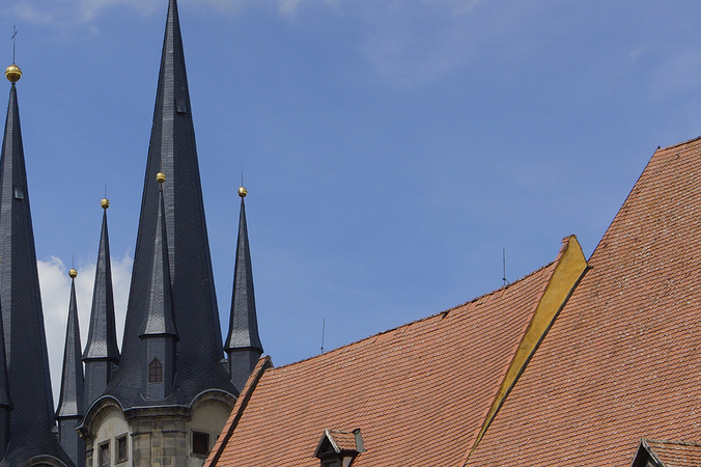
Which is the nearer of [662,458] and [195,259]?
[662,458]

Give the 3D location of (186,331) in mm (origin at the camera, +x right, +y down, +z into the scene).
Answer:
(-5554, 3310, 76806)

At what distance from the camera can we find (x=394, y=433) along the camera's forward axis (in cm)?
3807

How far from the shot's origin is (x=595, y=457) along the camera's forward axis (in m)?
31.4

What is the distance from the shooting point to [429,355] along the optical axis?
1547 inches

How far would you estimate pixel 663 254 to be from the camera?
33.8m

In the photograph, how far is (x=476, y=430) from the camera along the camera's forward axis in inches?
1392

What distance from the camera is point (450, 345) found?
38.8 m

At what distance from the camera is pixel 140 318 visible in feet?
251

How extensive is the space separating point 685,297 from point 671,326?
504 mm

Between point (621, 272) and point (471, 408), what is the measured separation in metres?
3.40

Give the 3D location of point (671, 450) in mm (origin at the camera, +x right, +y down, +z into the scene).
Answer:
(3998, 2712, 28546)

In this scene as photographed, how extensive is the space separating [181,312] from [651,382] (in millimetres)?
46223

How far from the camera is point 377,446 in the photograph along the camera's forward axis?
125ft

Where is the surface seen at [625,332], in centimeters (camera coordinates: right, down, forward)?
(400, 144, 3332)

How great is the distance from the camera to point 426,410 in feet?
124

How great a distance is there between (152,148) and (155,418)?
903 cm

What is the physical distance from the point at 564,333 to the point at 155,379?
1653 inches

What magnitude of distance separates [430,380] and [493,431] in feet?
11.6
